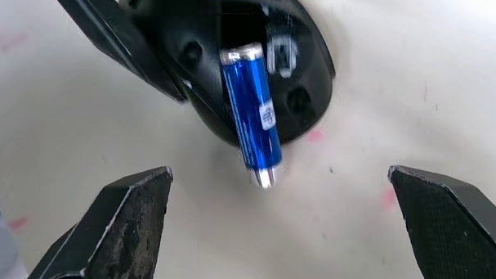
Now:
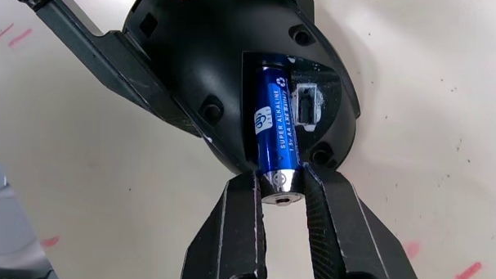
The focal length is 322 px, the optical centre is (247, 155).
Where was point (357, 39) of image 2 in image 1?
[326, 19]
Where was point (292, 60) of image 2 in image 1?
[266, 12]
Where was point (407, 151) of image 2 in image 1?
[383, 108]
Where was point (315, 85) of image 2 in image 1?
[289, 38]
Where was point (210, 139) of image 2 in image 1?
[187, 89]
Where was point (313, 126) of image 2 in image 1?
[289, 73]
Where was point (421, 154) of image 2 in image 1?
[396, 109]
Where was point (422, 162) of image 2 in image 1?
[398, 116]
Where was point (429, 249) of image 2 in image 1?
hidden
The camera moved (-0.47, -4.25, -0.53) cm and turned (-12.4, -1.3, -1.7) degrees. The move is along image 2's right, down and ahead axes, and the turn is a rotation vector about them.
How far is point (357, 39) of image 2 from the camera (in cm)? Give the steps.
Match in image 1: (326, 19)
Lens distortion: small
Corrected for the turn = (326, 19) rotated by (12.4, 1.3, 1.7) degrees = (350, -71)
Disparity in y = -71 - 39 = -110 px
Pixels from centre = -71 - 155 = -226 px
Depth = (focal length × move down - pixels from centre × move ahead) / disparity = (322 × (-4.25) - (-226) × (-0.53)) / (-110) = (-1368.5 - 119.78) / (-110) = -1488.28 / (-110) = 13.5 cm
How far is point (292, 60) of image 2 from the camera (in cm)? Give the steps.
Match in image 1: (266, 12)
Lens distortion: small
Corrected for the turn = (266, 12) rotated by (12.4, 1.3, 1.7) degrees = (282, -81)
Disparity in y = -81 - 60 = -141 px
Pixels from centre = -81 - 155 = -236 px
Depth = (focal length × move down - pixels from centre × move ahead) / disparity = (322 × (-4.25) - (-236) × (-0.53)) / (-141) = (-1368.5 - 125.08) / (-141) = -1493.58 / (-141) = 10.6 cm
